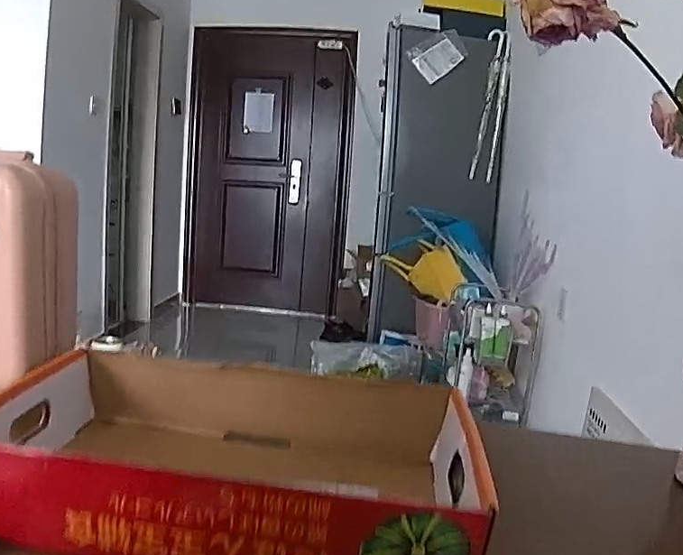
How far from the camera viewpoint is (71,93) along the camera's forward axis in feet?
9.688

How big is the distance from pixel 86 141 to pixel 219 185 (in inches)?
69.08

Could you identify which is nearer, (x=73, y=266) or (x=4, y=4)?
(x=73, y=266)

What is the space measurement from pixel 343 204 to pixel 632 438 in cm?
377.8

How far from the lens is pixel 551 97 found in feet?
7.418

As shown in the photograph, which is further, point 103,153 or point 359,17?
point 359,17

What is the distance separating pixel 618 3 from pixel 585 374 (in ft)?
3.225

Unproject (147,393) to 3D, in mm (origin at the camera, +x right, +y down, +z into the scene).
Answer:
(-170, 99, 567)

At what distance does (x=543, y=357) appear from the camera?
206.5 cm

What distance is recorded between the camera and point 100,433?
547mm

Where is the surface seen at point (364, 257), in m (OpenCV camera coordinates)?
(0.147, -0.131, 4.371)

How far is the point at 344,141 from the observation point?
4846mm

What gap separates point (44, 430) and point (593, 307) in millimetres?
1488

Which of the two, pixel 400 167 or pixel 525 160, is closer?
pixel 525 160

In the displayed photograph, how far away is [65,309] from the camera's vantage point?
660 mm

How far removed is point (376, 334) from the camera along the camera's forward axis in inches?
129.70

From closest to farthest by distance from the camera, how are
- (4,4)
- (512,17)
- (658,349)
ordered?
(658,349) → (4,4) → (512,17)

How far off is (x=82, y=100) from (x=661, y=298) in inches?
109.90

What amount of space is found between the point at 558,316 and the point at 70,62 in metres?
2.411

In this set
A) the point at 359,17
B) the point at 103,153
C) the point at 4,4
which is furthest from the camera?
the point at 359,17

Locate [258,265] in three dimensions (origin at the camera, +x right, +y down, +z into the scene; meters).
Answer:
(-0.610, -0.090, 4.987)

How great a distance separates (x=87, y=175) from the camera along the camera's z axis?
3.254 metres

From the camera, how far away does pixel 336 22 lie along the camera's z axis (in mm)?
4694
